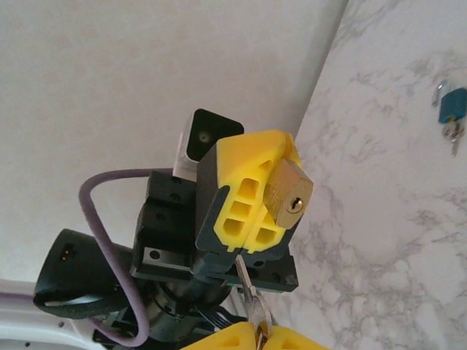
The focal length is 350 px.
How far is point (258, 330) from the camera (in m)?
0.086
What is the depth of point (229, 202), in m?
0.174
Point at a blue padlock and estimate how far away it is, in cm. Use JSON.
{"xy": [454, 101], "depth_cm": 30.1}
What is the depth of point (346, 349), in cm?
34.8
